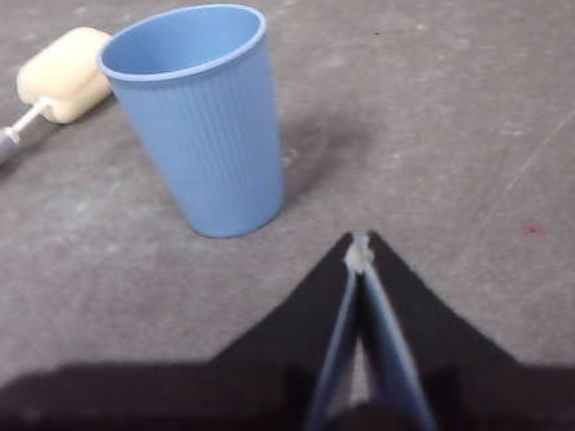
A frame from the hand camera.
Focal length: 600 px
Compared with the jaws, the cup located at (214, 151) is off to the left.
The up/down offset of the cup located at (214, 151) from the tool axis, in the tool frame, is 4.2 cm down.
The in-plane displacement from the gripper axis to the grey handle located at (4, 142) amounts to 24.6 cm left and 8.7 cm down.
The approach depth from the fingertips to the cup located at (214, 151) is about 15.2 cm.
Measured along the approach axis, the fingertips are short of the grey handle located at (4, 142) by 27.3 cm.
